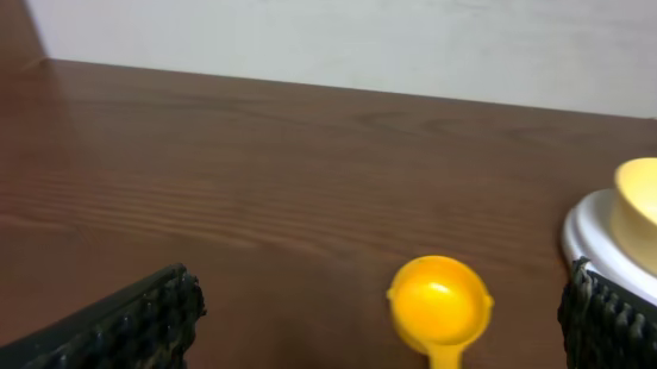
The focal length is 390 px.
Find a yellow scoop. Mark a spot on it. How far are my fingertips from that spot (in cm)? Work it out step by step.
Where the fingertips would meet: pixel (380, 292), depth ~ 9.5 cm
Yellow scoop: pixel (437, 295), depth ~ 27.4 cm
Ahead = object depth - fingertip depth = 27.4 - 9.5 = 17.9 cm
Right of the fingertips ~ 3.9 cm
Down from the fingertips ~ 6.6 cm
Straight-line distance = sqrt(ahead**2 + right**2 + down**2) = sqrt(17.9**2 + 3.9**2 + 6.6**2) = 19.5 cm
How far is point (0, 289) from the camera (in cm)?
26.0
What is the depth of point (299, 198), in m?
0.369
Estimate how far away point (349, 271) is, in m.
0.299
